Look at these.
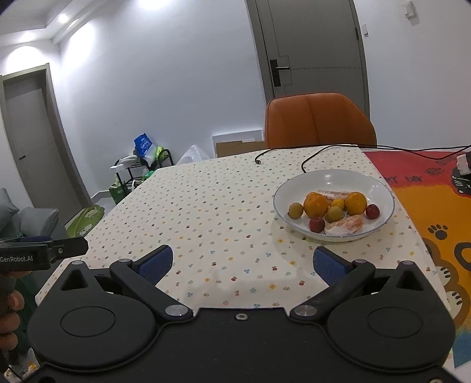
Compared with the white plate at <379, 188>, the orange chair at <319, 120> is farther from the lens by 464 millimeters.
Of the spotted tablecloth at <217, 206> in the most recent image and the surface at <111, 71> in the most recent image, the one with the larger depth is the surface at <111, 71> in the most recent image.
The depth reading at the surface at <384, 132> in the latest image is 1348 millimeters.
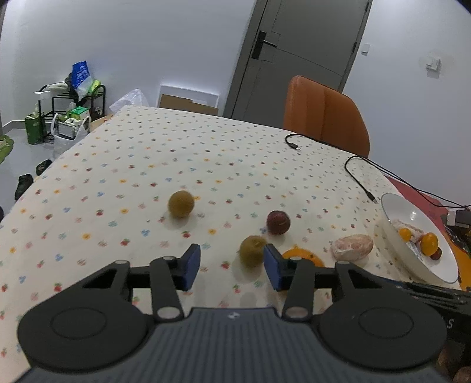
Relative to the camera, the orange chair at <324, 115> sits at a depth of 696 millimeters.
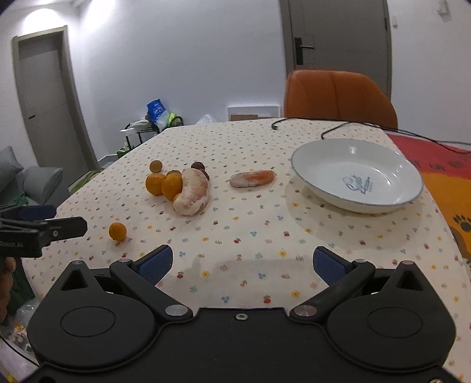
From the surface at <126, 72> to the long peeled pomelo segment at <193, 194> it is 2324 millimeters.
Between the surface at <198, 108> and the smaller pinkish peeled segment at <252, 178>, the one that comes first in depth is the smaller pinkish peeled segment at <252, 178>.
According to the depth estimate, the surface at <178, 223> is 283 millimeters from the camera.
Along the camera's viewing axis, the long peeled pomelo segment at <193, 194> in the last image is 291 millimeters out.
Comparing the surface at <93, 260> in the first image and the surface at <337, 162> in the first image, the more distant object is the surface at <337, 162> in the first image.
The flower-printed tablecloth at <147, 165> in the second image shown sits 268 millimeters from the camera.
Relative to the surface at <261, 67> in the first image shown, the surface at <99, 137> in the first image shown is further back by 562 millimeters.
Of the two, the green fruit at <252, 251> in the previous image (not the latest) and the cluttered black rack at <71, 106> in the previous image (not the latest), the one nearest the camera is the green fruit.
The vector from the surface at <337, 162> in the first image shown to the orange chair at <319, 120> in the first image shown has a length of 339 millimeters.
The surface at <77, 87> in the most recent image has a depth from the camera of 1919 millimeters.
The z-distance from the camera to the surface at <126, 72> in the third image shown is 1833 millimeters.
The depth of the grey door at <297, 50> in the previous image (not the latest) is 1336 millimeters.
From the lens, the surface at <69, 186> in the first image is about 2220 millimeters away.
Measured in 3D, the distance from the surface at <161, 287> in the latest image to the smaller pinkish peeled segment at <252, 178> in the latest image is 201 millimeters.
